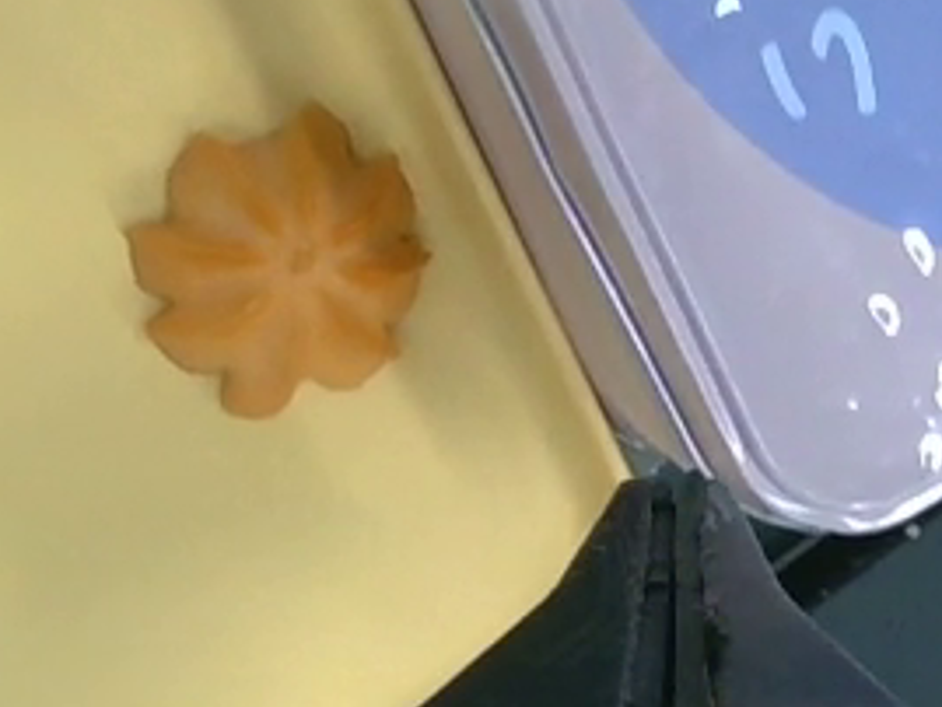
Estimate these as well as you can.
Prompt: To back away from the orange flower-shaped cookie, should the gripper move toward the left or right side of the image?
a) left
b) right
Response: b

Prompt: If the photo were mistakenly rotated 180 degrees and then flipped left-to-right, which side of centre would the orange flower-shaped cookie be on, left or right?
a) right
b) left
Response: b

